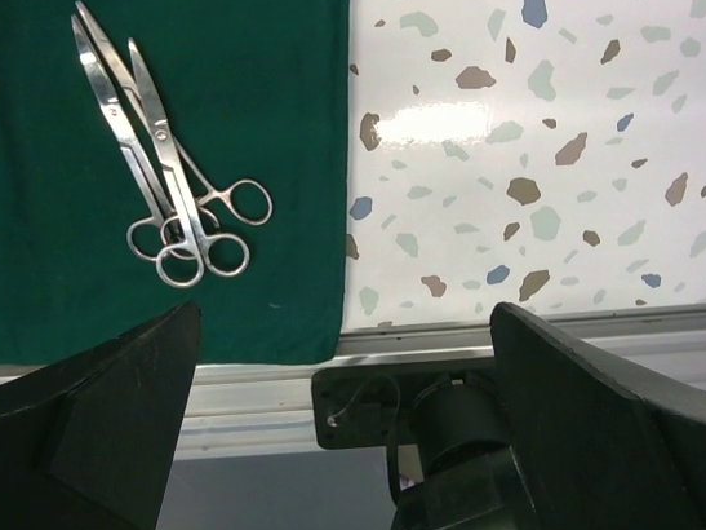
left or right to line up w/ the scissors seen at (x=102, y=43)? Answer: Left.
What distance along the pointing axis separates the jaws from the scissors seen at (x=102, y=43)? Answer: 15.7 centimeters.
